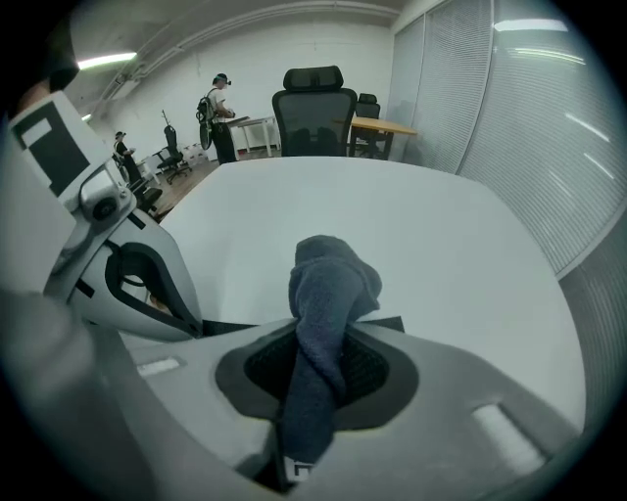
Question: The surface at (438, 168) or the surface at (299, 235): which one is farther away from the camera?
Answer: surface at (438, 168)

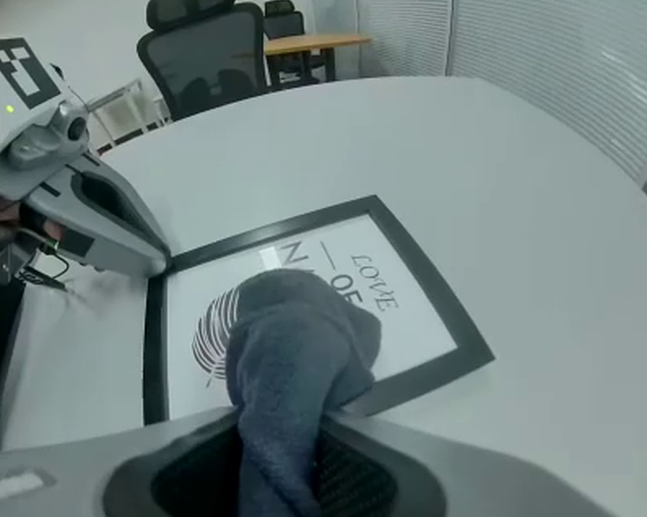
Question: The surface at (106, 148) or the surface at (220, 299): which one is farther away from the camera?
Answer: surface at (106, 148)

